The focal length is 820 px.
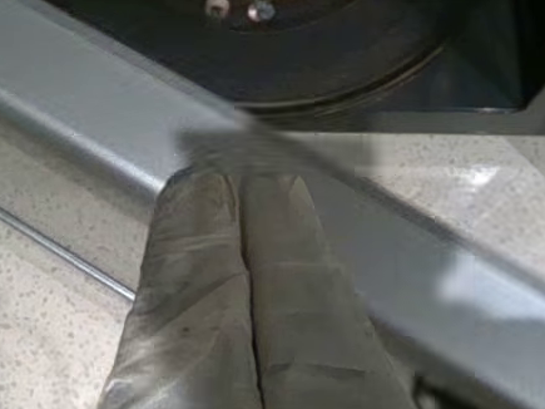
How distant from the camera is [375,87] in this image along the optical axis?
44.8 cm

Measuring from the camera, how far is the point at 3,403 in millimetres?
446

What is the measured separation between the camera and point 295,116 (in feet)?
1.49

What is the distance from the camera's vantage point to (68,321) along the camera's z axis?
46.0cm

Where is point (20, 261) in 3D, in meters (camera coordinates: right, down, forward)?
(-0.148, 0.034, 0.465)

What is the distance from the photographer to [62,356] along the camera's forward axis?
45.5 centimetres

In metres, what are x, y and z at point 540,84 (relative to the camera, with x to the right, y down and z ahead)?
(0.129, -0.058, 0.427)

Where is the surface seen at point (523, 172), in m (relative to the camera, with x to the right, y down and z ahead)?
(0.146, -0.018, 0.512)

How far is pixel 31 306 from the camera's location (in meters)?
0.46

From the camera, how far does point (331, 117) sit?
1.528ft

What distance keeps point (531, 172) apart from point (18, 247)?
12.10 inches

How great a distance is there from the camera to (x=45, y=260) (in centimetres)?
46.6

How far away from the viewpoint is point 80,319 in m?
0.46
